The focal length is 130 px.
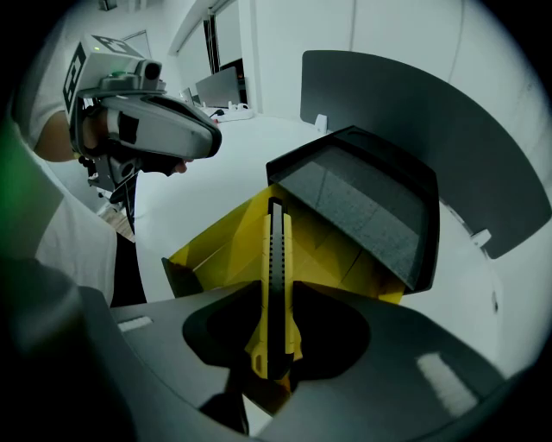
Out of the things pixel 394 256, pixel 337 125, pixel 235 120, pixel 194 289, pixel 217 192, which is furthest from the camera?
pixel 235 120

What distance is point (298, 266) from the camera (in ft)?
0.50

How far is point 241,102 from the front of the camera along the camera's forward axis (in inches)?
22.71

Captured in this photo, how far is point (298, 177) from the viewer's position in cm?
15.8

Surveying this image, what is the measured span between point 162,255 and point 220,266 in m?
0.11

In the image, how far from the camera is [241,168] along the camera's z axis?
27.0 centimetres

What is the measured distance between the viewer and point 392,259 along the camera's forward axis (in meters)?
0.10

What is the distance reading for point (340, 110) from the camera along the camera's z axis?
0.29 meters

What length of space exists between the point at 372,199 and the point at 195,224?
0.846 ft

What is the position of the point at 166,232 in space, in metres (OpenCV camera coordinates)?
(-0.193, 0.025, 0.187)

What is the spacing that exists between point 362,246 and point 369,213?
0.04 metres

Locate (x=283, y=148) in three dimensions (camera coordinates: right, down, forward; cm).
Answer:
(1.5, -17.9, 31.2)

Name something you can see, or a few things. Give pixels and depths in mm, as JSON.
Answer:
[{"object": "knife", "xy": [274, 285], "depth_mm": 103}]

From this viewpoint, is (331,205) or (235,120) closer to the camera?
(331,205)

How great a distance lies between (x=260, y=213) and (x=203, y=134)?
0.13 m

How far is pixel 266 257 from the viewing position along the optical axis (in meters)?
0.11

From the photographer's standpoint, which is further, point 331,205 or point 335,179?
point 335,179

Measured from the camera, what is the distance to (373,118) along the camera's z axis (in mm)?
241
